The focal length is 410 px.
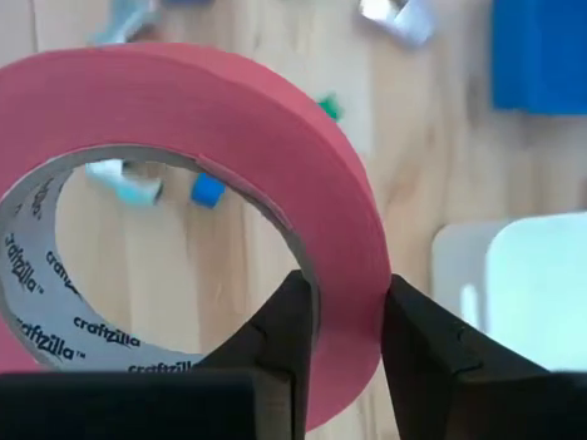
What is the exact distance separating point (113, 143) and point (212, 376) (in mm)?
60

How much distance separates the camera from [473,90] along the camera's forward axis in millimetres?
305

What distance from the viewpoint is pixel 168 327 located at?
279 millimetres

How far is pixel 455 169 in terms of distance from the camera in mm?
306

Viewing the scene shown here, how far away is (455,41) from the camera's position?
300 millimetres

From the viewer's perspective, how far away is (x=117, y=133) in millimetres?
80

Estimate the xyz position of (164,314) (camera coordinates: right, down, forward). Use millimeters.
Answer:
(-87, 64, 278)

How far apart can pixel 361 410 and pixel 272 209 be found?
0.887ft

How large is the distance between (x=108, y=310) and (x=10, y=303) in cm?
18.2

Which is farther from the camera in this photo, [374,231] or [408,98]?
[408,98]

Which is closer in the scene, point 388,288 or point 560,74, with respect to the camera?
point 388,288

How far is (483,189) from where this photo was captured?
1.022 ft

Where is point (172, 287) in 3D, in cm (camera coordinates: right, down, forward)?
(-8.1, 4.6, 27.8)

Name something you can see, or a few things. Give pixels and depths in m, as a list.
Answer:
- red-pink tape roll [156, 181]: 0.266 m

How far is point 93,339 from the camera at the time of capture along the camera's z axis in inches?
4.70

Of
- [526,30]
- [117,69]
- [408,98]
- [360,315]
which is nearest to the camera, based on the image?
[117,69]

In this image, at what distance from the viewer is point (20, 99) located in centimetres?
7.8

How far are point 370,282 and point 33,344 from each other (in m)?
0.088
